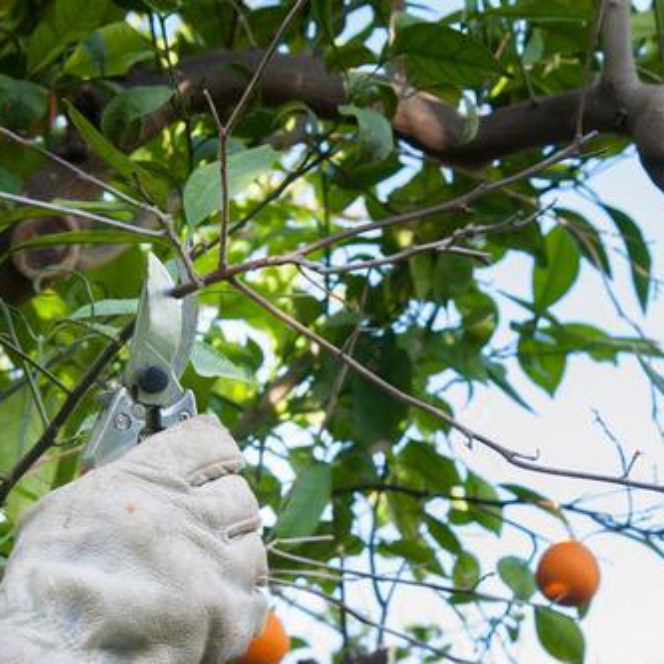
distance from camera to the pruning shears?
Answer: 1.42 meters
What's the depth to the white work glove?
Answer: 1.36 meters
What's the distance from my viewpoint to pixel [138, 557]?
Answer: 1.37 meters
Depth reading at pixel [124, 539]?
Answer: 1.37 meters
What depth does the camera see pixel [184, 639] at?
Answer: 1.38 meters
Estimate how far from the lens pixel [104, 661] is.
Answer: 1.36 meters
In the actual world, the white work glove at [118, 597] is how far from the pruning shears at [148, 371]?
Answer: 0.13 meters
